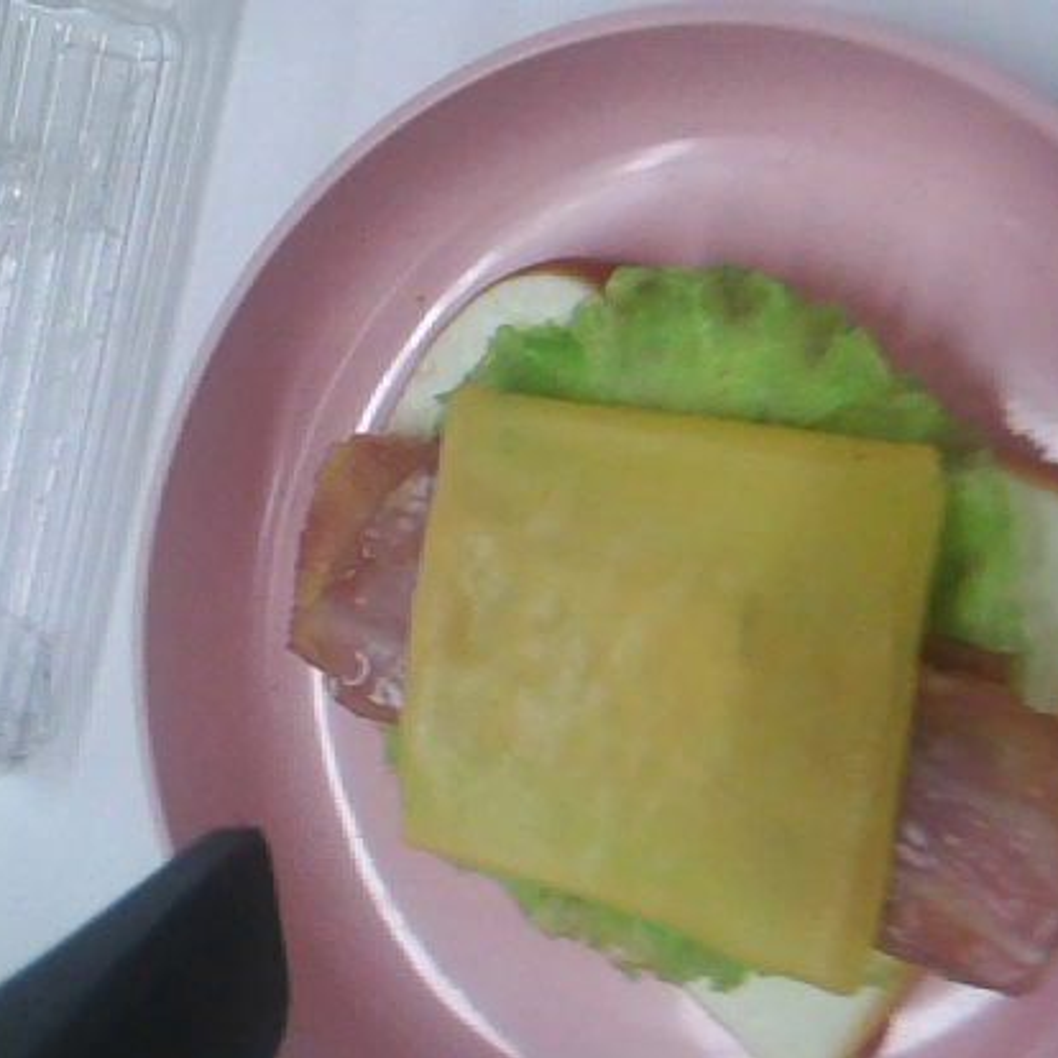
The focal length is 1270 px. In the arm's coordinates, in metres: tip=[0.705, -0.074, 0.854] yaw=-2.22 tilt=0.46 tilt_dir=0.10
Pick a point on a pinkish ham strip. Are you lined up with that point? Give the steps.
Pinkish ham strip: at (997, 831)
Spot straight below the gripper: (829, 764)
Error right in the picture: about 0.025 m
Error up in the picture: about -0.006 m
Picture right, in the arm's axes = (cos(yaw), sin(yaw)) = (cos(-2.22), sin(-2.22)) = (-0.605, -0.797)
Picture up, in the arm's axes = (-sin(yaw), cos(yaw)) = (0.797, -0.605)
Move = error right * picture right + error up * picture up = 0.025 * (-0.605, -0.797) + (-0.006) * (0.797, -0.605) = (-0.020, -0.016) m
Target = tip + move = (0.705, -0.074) + (-0.020, -0.016) = (0.685, -0.090) m
Length of the move = sqrt((-0.020)^2 + (-0.016)^2) = 0.026 m
Lined up (within 0.02 m)? 0.026 >= 0.02, so no
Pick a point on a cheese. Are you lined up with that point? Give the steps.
Cheese: at (668, 619)
Spot straight below the gripper: (829, 764)
Error right in the picture: about -0.026 m
Error up in the picture: about 0.021 m
Picture right, in the arm's axes = (cos(yaw), sin(yaw)) = (cos(-2.22), sin(-2.22)) = (-0.605, -0.797)
Picture up, in the arm's axes = (-sin(yaw), cos(yaw)) = (0.797, -0.605)
Move = error right * picture right + error up * picture up = -0.026 * (-0.605, -0.797) + 0.021 * (0.797, -0.605) = (0.032, 0.008) m
Target = tip + move = (0.705, -0.074) + (0.032, 0.008) = (0.737, -0.066) m
Length of the move = sqrt(0.032^2 + 0.008^2) = 0.033 m
Lined up (within 0.02 m)? 0.033 >= 0.02, so no
